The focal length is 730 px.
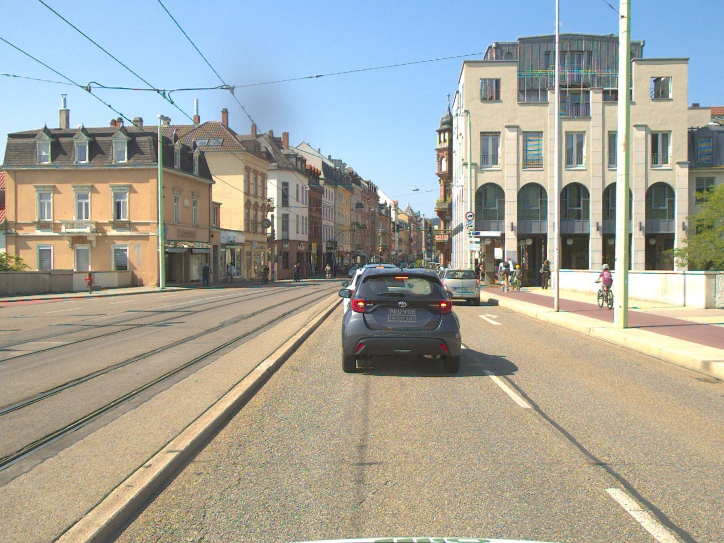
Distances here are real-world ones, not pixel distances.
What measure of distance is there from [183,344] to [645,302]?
17.4 meters

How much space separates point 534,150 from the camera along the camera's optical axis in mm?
48905

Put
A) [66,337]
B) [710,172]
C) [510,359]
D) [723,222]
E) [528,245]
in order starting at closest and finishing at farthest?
[510,359], [66,337], [723,222], [710,172], [528,245]

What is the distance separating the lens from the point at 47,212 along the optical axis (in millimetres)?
53417

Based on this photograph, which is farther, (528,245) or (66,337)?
(528,245)

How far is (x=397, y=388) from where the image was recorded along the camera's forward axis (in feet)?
30.1

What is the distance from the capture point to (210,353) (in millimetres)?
12316

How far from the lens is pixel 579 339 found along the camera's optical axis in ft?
51.3

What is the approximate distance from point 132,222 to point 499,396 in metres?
47.2

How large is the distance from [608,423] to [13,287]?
3639 cm

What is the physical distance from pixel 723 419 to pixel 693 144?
4680cm

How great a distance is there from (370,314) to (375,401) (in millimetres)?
2139

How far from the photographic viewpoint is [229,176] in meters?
71.4

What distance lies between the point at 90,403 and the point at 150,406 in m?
0.71

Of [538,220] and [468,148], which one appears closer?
[468,148]

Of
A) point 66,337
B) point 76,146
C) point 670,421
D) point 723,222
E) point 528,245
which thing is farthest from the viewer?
point 528,245

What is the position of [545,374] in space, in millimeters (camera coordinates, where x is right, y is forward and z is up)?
(2680, 10576, -1442)

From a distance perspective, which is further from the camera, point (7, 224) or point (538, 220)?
point (7, 224)

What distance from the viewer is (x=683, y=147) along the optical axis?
158 ft

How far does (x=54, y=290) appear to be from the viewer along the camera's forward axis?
41463 mm

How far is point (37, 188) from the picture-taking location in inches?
2094

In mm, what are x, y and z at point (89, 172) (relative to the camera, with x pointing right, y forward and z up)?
(-19270, 52662, 6710)

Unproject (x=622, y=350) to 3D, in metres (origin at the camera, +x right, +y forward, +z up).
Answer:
(4.91, 13.58, -1.42)
